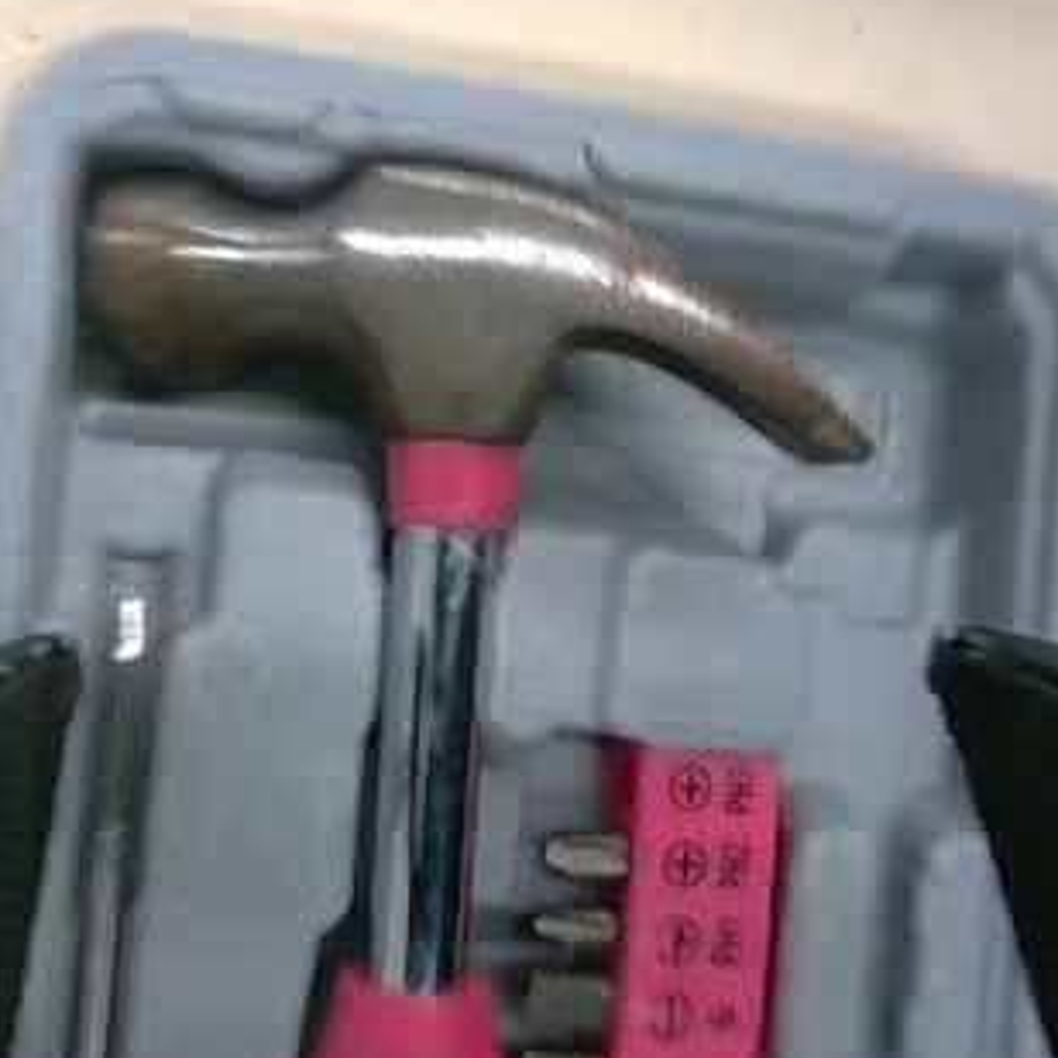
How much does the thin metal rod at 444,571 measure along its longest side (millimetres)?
Roughly 45 millimeters.

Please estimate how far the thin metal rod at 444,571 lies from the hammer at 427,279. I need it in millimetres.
Roughly 29 millimeters.

